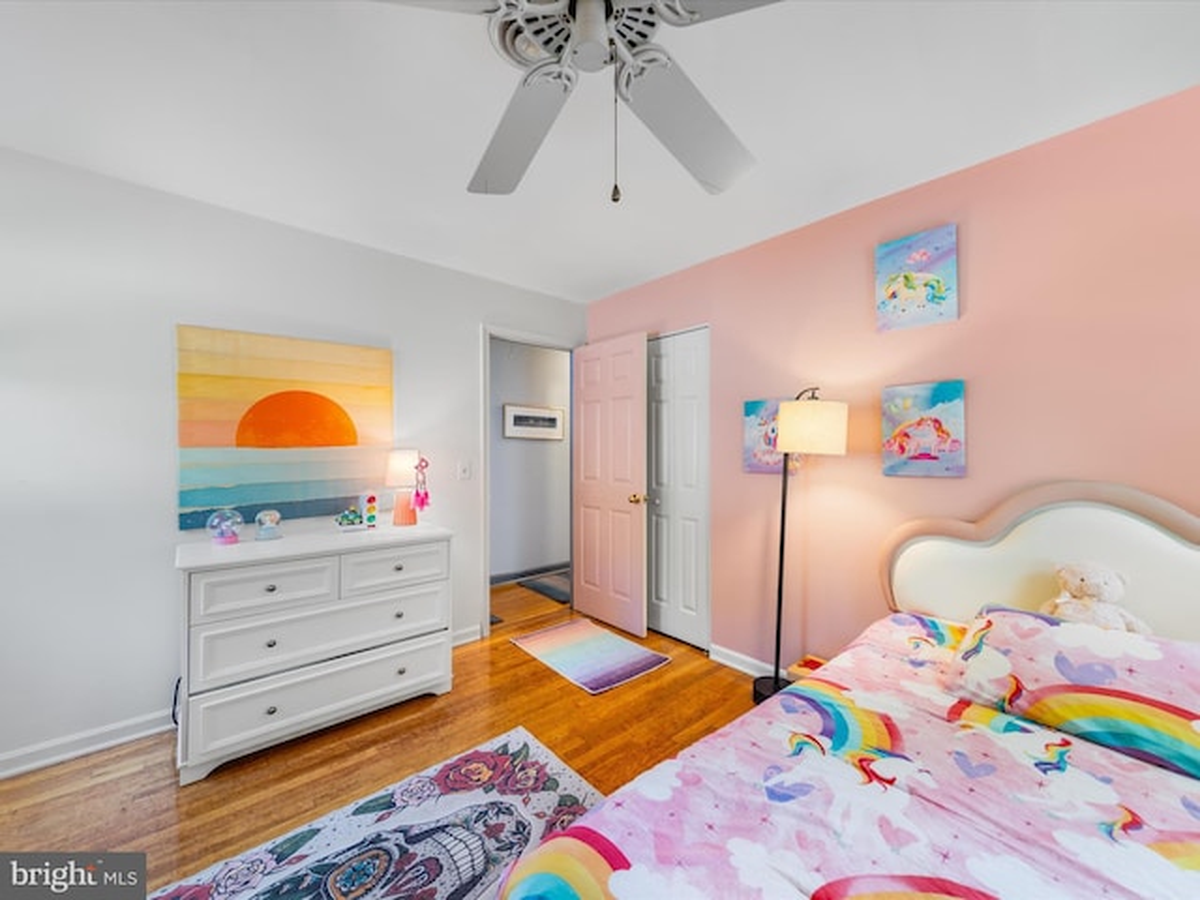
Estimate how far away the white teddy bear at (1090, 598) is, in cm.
149.6
